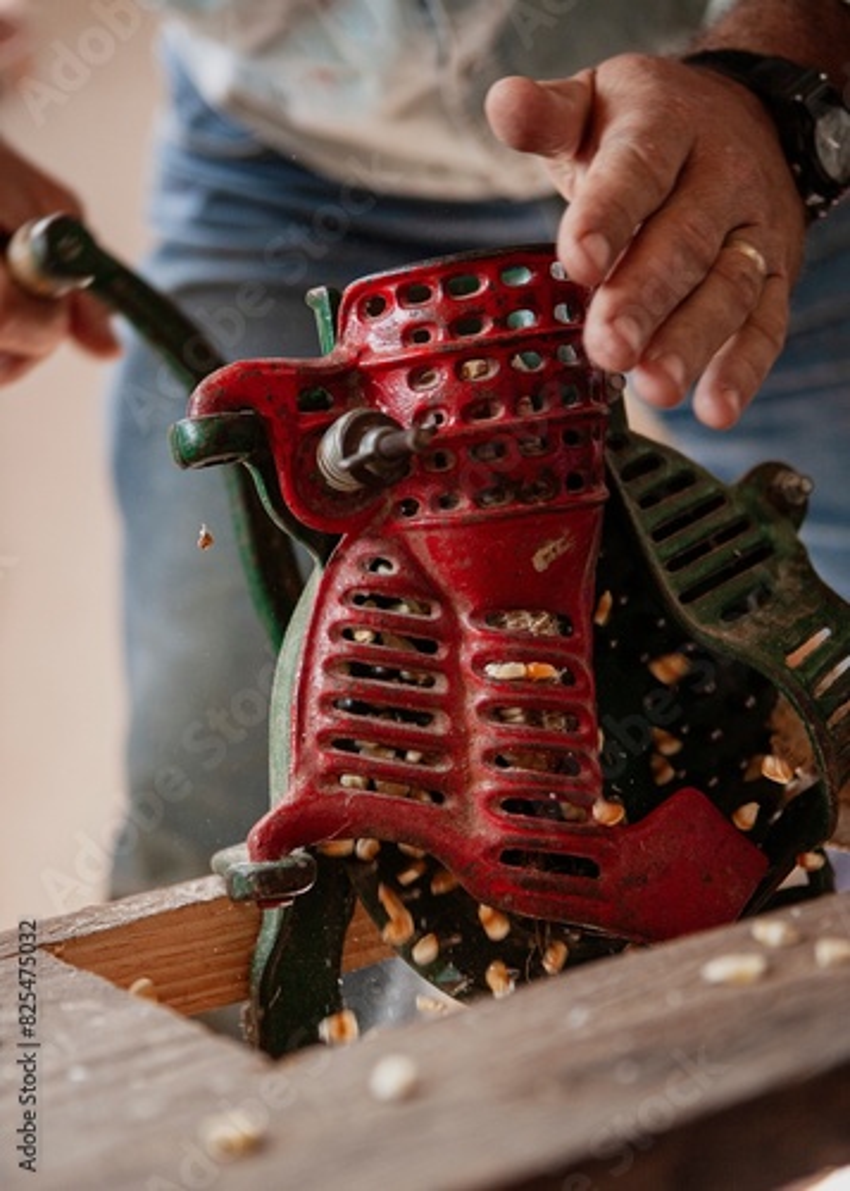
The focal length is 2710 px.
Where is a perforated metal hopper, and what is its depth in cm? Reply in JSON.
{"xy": [527, 632], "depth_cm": 96.9}
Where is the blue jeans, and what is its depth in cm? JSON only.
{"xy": [160, 508], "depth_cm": 146.1}
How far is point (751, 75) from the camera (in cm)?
115.8
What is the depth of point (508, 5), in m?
1.42
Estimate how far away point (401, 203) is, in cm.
148.0
